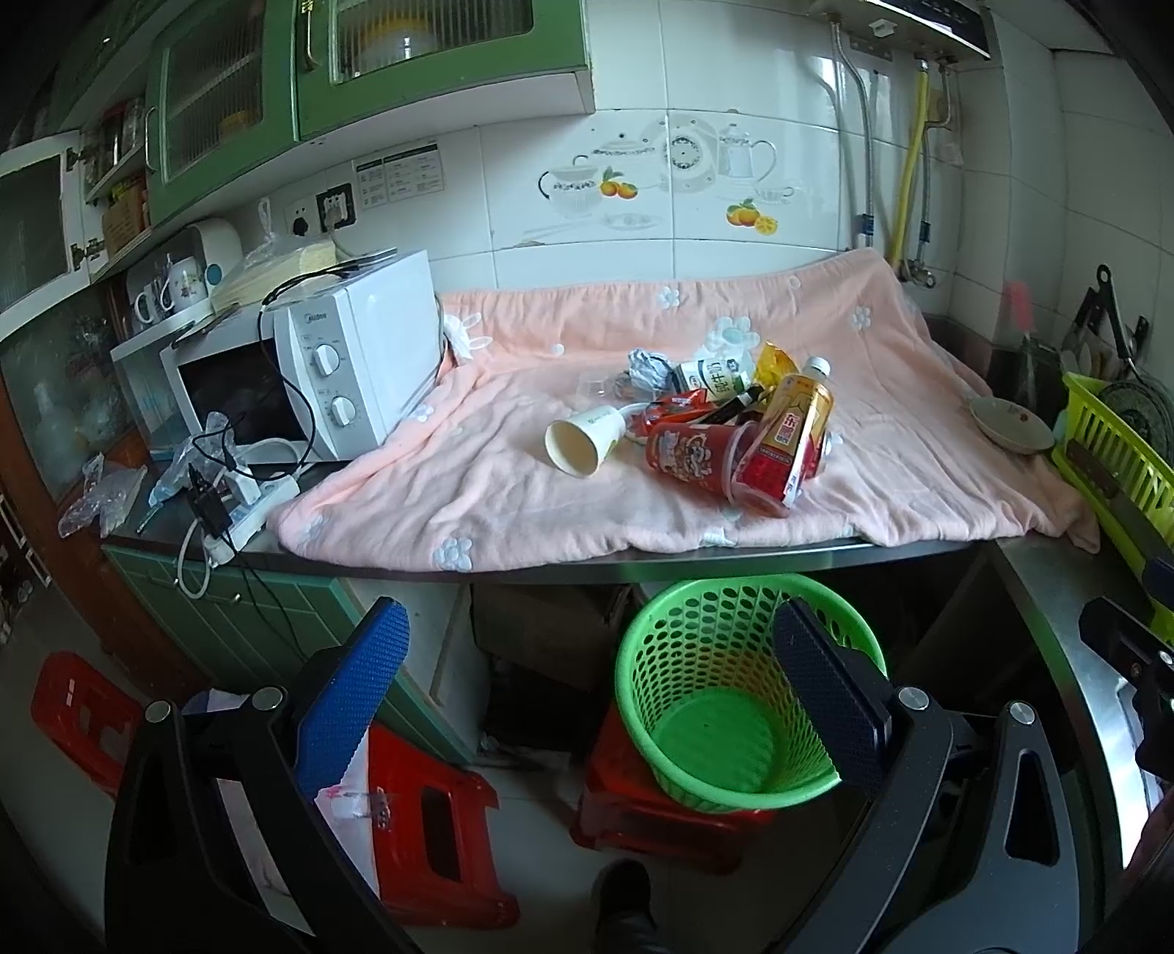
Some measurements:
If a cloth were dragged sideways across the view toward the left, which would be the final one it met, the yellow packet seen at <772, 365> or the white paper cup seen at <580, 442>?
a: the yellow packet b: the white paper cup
b

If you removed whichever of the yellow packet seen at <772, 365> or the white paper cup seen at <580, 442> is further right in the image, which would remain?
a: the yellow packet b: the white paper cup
b

